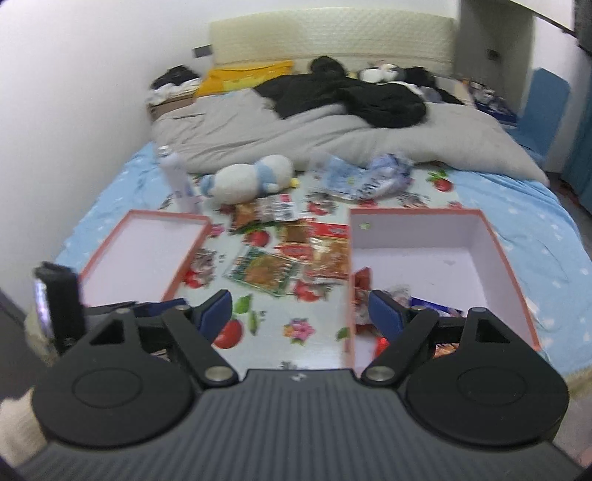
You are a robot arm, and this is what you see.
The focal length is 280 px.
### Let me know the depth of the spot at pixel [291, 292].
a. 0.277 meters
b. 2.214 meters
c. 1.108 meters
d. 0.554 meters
d.

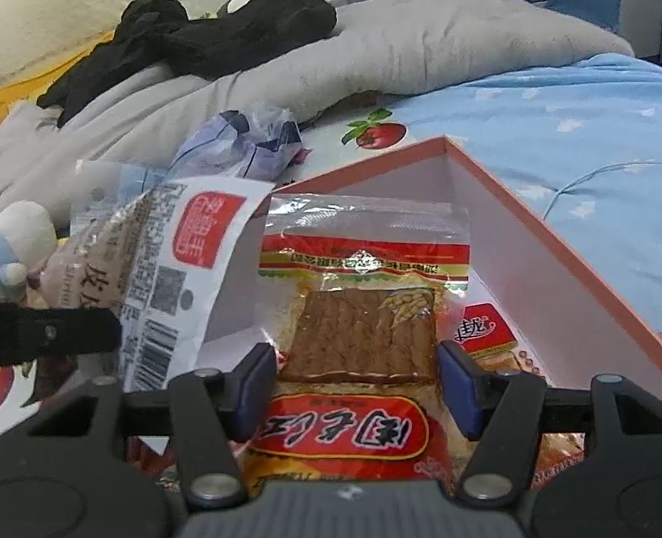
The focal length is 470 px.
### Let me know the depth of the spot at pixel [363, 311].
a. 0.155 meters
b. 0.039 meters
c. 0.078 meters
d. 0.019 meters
a.

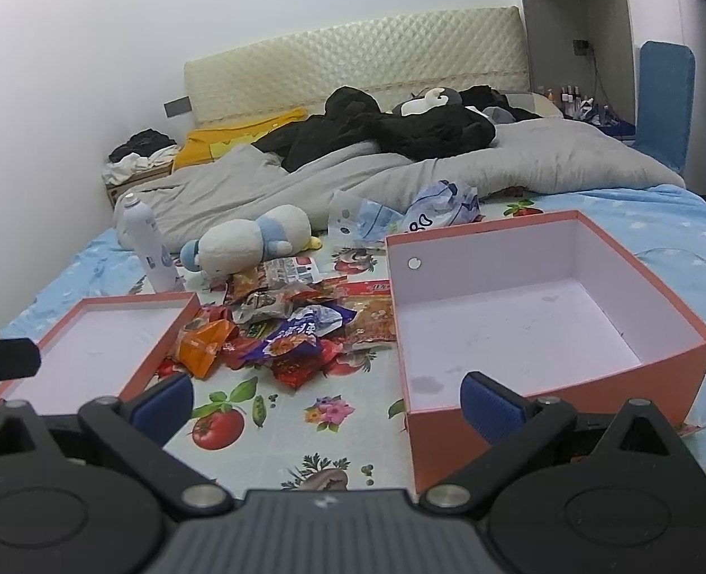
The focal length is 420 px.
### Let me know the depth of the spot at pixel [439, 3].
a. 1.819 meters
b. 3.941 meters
a.

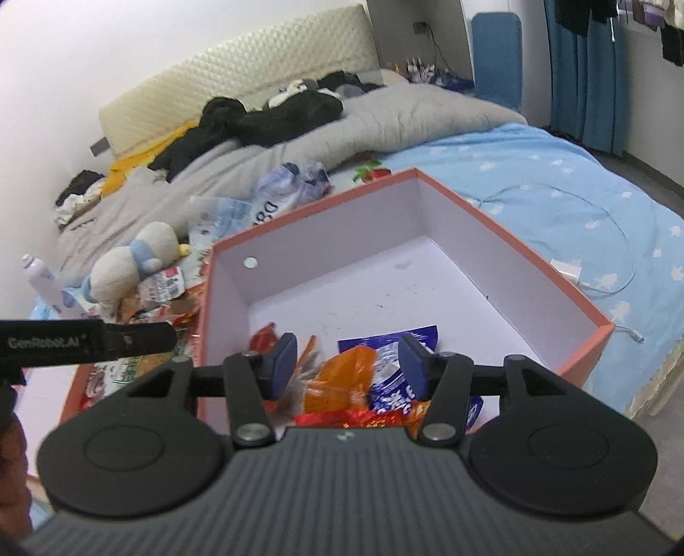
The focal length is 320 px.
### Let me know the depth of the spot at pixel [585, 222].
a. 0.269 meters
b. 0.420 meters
b.

